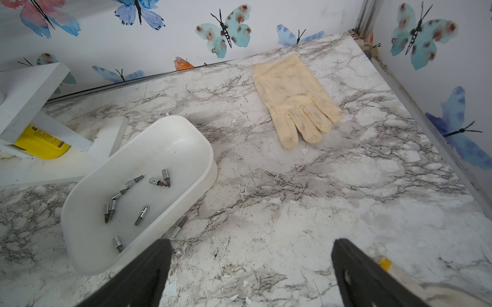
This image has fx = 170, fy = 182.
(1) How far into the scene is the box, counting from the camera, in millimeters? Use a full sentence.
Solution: The picture puts the box at a depth of 378 mm.
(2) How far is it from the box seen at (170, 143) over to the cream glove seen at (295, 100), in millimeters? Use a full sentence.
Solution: In the real scene, the box and the cream glove are separated by 286 mm, point to point.
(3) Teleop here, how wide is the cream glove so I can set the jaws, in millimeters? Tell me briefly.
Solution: Measured across, the cream glove comes to 128 mm.
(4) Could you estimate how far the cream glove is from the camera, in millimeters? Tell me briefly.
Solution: The depth of the cream glove is 373 mm.
